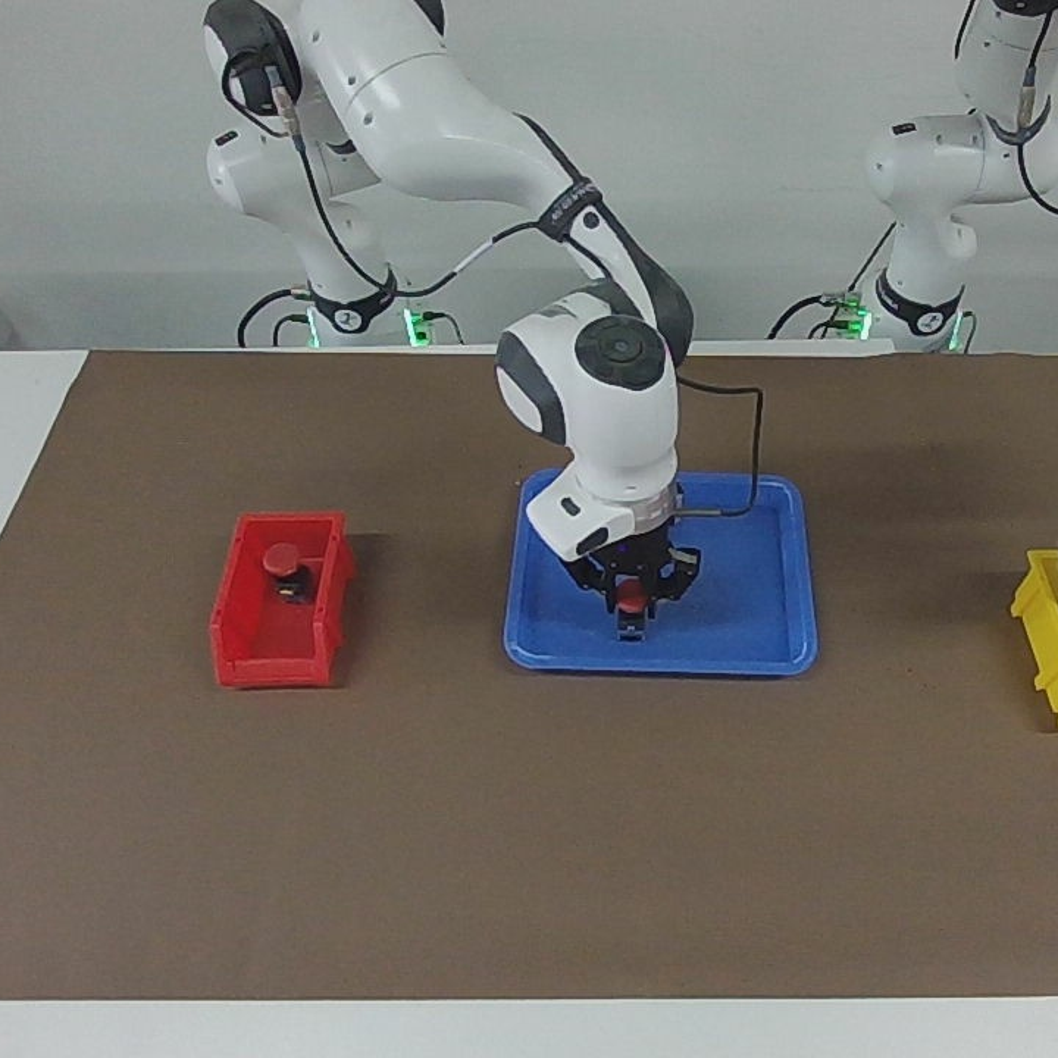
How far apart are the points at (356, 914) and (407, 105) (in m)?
0.70
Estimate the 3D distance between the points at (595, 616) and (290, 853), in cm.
38.1
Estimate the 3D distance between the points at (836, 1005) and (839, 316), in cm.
101.7
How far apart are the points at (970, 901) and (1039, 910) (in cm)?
6.1
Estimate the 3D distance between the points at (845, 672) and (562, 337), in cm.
49.3
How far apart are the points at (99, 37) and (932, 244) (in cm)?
137.4
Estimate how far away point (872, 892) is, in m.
0.84
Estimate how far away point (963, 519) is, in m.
1.08
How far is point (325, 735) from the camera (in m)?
0.92
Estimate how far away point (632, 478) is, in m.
0.73
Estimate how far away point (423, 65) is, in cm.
71.3
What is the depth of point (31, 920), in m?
0.81
